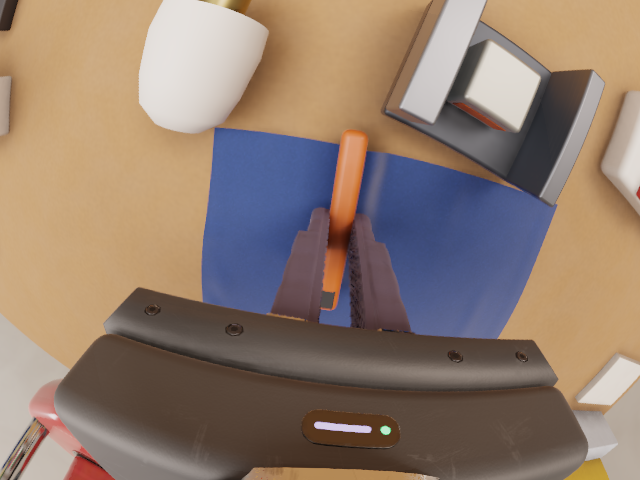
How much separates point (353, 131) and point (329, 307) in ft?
0.407

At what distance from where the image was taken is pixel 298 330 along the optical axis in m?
0.075

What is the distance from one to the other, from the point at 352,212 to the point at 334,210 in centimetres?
1.1

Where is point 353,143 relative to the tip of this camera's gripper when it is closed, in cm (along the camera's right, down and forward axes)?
(0.6, -4.7, -3.9)

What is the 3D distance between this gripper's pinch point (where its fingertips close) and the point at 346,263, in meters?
0.035

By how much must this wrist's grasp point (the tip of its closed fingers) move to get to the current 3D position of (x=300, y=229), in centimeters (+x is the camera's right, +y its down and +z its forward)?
(-2.8, 0.1, 1.9)

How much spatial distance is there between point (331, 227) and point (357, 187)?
0.031 m

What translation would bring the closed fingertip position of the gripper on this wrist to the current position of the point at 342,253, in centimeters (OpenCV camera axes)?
(0.2, 1.8, -0.9)

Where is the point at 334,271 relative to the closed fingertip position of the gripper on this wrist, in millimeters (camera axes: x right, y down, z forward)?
(-3, 31, -4)

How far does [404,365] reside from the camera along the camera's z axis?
67 millimetres

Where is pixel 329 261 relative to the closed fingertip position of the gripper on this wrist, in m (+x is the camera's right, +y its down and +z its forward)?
(-0.007, 0.024, -0.006)

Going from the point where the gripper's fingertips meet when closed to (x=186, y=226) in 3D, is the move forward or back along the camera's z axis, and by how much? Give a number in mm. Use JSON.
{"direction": "forward", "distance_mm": 26}

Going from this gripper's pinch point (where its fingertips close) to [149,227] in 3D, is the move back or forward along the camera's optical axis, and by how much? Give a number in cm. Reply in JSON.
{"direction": "forward", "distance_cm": 2.9}

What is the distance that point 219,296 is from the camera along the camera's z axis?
10.19 inches

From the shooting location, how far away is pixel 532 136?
0.153m

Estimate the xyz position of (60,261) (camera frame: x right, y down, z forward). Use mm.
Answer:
(-313, 26, 267)

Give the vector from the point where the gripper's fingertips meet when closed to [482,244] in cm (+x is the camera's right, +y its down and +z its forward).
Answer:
(11.9, 1.3, 1.2)

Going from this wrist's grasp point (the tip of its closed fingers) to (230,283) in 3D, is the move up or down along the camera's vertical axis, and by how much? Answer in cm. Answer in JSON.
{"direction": "down", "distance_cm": 4.7}

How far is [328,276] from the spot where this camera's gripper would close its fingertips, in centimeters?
3.5

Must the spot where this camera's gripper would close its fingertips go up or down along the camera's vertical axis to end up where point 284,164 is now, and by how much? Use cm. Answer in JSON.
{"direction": "up", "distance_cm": 4.4}
